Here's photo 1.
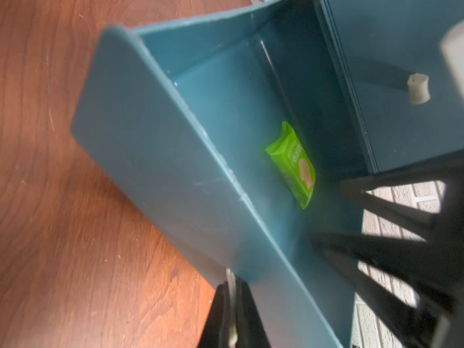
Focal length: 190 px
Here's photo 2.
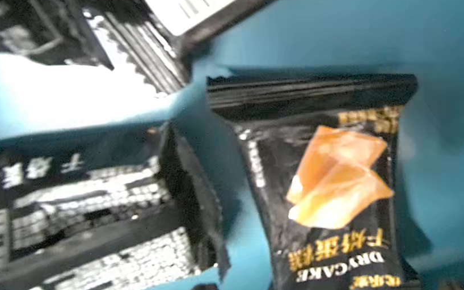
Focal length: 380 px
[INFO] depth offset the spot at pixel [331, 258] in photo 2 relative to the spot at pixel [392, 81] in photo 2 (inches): 1.0
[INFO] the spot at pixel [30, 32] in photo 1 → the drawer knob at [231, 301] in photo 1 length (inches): 8.1
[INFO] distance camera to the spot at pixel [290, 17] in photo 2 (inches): 3.8
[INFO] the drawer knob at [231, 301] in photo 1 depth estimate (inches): 3.0
